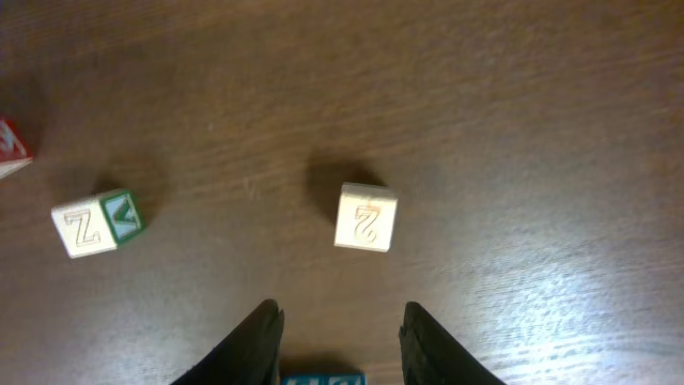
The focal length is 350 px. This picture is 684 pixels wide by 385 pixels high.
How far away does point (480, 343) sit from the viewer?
0.239 m

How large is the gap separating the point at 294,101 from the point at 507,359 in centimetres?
22.7

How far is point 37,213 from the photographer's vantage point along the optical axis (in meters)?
0.226

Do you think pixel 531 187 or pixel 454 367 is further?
pixel 531 187

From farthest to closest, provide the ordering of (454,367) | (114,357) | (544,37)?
(114,357) > (544,37) > (454,367)

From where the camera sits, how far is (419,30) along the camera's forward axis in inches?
7.60

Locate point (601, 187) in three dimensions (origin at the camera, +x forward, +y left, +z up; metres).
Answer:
(0.210, -0.161, 0.002)

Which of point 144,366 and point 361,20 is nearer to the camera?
point 361,20

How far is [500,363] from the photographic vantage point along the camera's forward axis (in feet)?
0.794

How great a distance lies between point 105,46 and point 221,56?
69 millimetres

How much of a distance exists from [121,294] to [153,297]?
23 mm

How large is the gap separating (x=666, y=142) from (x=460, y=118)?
123 millimetres

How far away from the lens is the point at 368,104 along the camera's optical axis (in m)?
0.203

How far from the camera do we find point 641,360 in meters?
0.238

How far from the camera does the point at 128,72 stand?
20.3 cm

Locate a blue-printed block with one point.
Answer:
(319, 381)

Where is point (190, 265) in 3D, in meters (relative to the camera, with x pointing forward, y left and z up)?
(0.232, 0.099, -0.050)

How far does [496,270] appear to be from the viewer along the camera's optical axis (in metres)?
0.225
